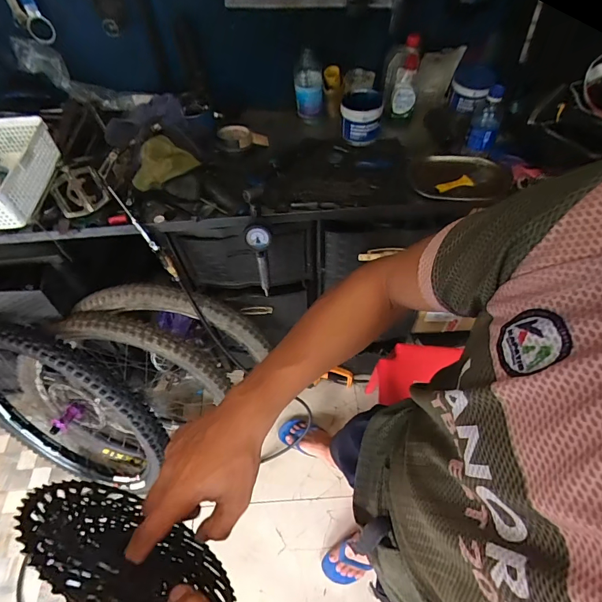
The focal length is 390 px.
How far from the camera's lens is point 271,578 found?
117.9 centimetres

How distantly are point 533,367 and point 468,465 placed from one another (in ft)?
0.303

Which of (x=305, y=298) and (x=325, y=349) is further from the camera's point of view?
(x=305, y=298)

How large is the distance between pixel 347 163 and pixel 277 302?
16.12 inches

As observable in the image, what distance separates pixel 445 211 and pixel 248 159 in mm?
473

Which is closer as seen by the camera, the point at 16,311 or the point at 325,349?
the point at 325,349

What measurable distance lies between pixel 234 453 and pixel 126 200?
754 millimetres

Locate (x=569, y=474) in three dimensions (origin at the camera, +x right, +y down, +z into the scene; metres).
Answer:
(0.139, 0.090, 0.200)

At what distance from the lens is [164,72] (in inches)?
37.99

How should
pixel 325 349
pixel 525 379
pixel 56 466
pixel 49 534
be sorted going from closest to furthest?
pixel 525 379
pixel 49 534
pixel 325 349
pixel 56 466

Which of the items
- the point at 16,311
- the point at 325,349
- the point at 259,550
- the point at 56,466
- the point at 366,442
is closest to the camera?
the point at 325,349

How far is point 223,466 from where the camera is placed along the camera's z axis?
0.346m

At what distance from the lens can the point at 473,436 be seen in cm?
27.1

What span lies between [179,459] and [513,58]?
1.259m

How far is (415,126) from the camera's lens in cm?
102.7

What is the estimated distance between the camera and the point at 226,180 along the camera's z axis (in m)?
0.916

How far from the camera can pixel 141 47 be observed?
913 mm

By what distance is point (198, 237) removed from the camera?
35.07 inches

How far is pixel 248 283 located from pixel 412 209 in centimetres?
46.9

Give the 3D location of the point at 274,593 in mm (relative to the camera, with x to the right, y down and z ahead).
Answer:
(-79, 875, 1157)

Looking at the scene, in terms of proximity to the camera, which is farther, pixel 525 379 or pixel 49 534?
pixel 49 534

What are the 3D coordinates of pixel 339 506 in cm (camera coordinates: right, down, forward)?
(12.8, 67.5, 127.1)

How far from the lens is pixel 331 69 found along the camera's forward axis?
964 mm
